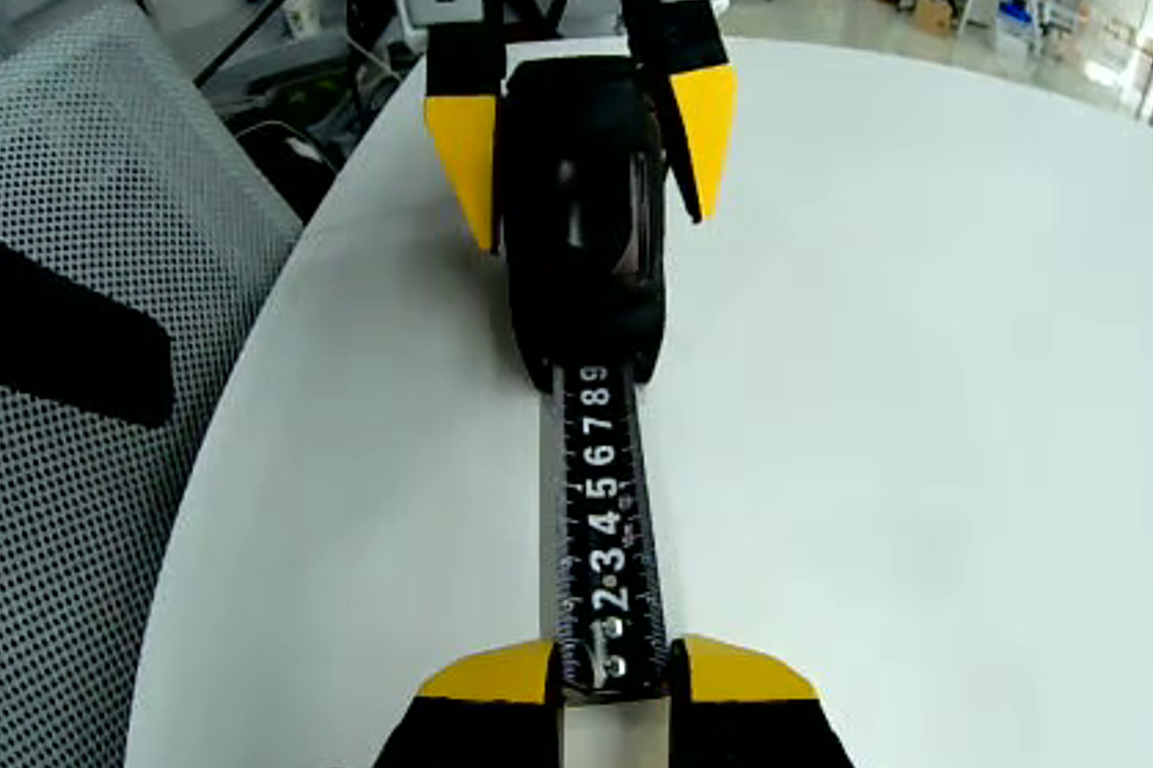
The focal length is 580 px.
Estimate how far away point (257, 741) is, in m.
0.101
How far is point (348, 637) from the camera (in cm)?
12.5
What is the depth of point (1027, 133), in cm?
34.6
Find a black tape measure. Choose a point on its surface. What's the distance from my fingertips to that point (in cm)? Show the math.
Where the fingertips would meet: pixel (634, 618), depth: about 12.5 cm
Black tape measure: pixel (606, 573), depth: about 12.9 cm
Ahead = object depth - fingertip depth = 12.9 - 12.5 = 0.4 cm
Right of the fingertips: about -0.6 cm
Down from the fingertips: about -1.0 cm
Total distance = sqrt(ahead^2 + right^2 + down^2) = sqrt(0.4^2 + (-0.6)^2 + (-1.0)^2) = 1.2 cm
